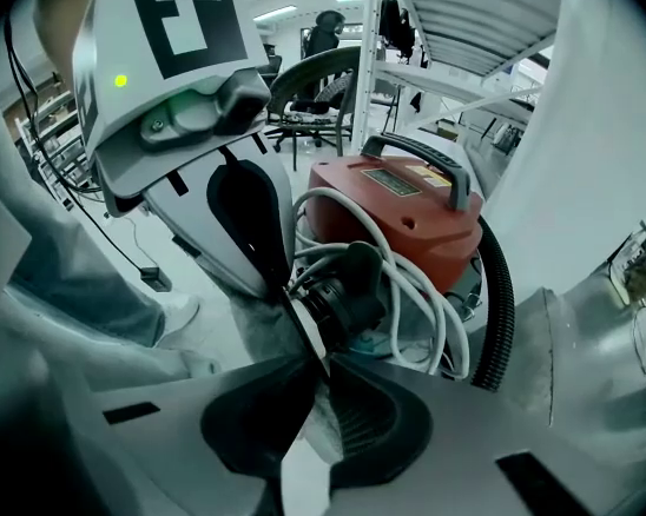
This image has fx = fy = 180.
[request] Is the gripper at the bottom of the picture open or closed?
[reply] It looks nearly closed.
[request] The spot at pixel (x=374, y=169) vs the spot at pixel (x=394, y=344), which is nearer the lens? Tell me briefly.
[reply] The spot at pixel (x=394, y=344) is in front.
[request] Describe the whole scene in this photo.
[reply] A wrist or hand-held camera looks past a gripper with black fingers at a red machine with a black handle, a coiled pale cord and a ribbed black hose. Around it is a bright white room with office chairs, metal shelving and a pale floor. Part of another device with a black-and-white square marker and a small yellow-green light fills the upper left.
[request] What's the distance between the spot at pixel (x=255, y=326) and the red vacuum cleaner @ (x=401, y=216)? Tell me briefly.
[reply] The distance is about 0.14 m.
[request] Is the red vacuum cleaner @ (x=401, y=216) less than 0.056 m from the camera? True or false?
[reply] false
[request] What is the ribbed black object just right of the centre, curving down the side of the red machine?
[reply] It is a flexible black hose.
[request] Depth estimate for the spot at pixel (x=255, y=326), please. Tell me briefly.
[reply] Maybe 0.12 m.
